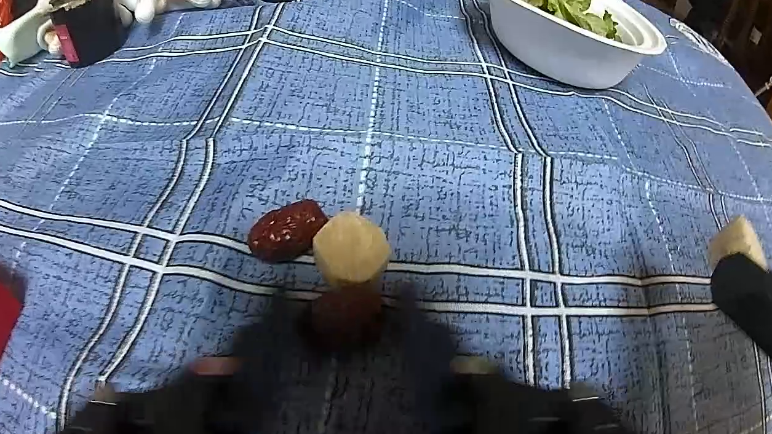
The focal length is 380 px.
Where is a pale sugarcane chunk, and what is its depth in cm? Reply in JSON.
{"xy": [350, 248], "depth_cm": 12.6}
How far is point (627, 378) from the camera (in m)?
0.101
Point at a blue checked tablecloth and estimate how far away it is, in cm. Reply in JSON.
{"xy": [422, 135], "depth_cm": 17.9}
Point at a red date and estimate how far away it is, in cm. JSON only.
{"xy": [287, 230], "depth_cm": 13.2}
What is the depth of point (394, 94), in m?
0.202
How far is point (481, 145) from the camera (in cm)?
17.4
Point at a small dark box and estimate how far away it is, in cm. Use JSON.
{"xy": [88, 22], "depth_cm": 21.9}
